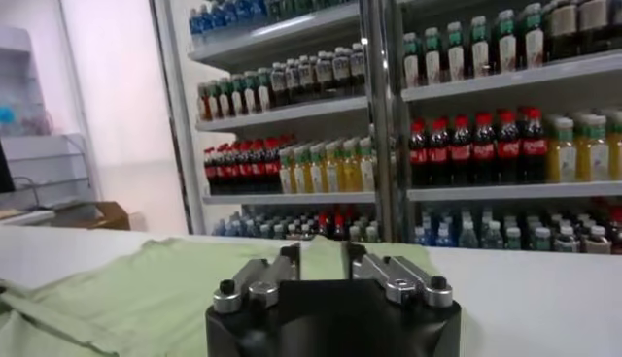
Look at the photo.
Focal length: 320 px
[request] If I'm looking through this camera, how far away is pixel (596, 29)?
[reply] It's about 0.93 meters away.
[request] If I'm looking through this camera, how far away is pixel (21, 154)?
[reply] It's about 2.72 meters away.
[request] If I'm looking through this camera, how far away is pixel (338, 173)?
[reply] It's about 1.29 meters away.
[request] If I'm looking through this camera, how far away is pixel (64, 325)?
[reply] It's about 0.38 meters away.
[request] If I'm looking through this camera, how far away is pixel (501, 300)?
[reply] It's about 0.33 meters away.
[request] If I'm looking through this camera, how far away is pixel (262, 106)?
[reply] It's about 1.42 meters away.
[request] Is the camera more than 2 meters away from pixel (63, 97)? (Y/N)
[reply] Y.
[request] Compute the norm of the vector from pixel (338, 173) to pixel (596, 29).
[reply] They're about 0.90 meters apart.
